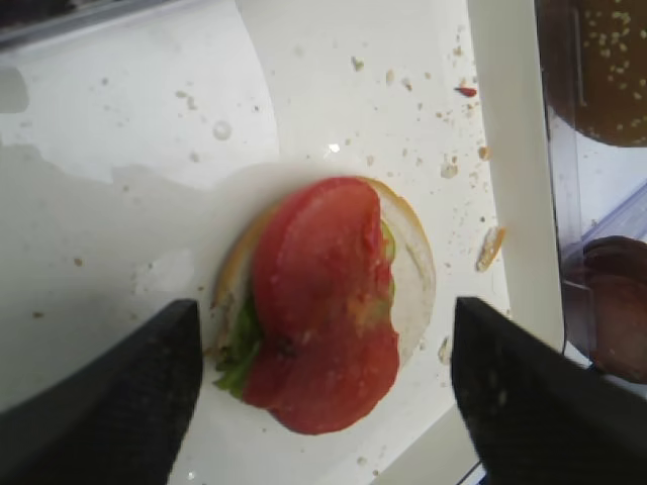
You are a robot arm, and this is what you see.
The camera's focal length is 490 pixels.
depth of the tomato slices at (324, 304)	15.0 centimetres
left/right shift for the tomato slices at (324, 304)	left: 0.1 centimetres
